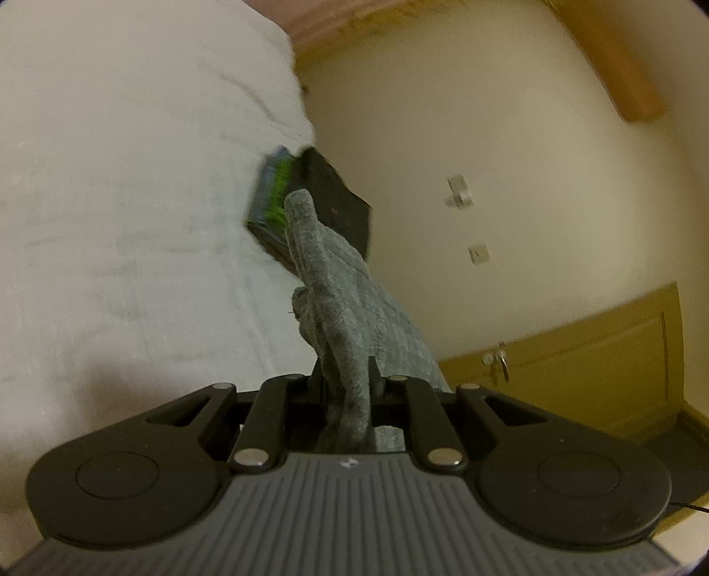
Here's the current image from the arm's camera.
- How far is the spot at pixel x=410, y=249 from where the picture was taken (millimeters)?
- 1774 mm.
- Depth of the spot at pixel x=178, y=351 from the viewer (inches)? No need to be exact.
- 17 in.
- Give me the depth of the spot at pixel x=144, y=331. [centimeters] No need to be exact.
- 39 cm.
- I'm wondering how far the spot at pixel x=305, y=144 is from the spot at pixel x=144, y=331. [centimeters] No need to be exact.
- 82 cm.
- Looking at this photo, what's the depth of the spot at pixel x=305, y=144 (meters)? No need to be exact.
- 1.02 m.
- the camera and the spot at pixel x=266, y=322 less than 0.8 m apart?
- Yes.
